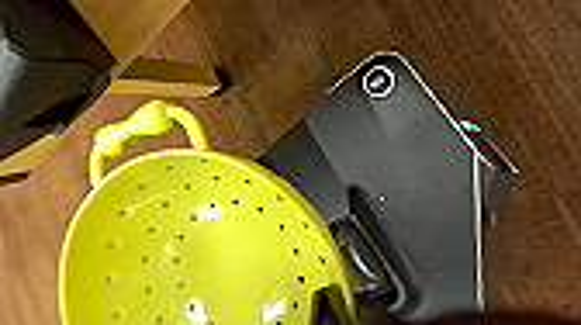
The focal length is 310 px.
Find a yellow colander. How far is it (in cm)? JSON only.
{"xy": [198, 250], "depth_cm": 16.4}
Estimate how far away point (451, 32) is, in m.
0.736
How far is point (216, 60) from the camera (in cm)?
114.0
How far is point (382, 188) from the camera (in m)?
0.581
